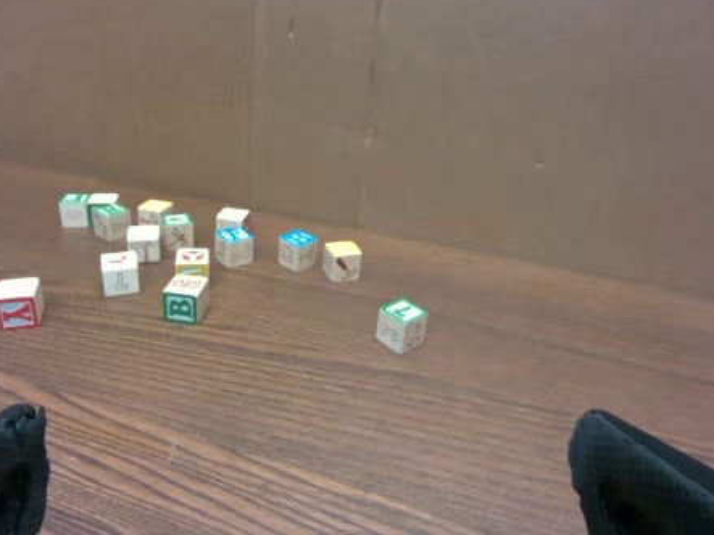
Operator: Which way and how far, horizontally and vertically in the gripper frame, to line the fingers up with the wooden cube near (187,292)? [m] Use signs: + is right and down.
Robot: (-0.113, 0.146)
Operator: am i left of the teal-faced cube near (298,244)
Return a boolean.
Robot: false
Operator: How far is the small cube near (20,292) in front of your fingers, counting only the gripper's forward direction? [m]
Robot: 0.288
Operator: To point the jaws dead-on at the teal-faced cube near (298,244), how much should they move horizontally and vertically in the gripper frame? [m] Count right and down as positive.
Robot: (-0.025, 0.150)
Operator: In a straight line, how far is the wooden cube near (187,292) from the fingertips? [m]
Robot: 0.357
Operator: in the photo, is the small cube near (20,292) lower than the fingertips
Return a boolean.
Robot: false
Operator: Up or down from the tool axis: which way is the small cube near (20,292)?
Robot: down
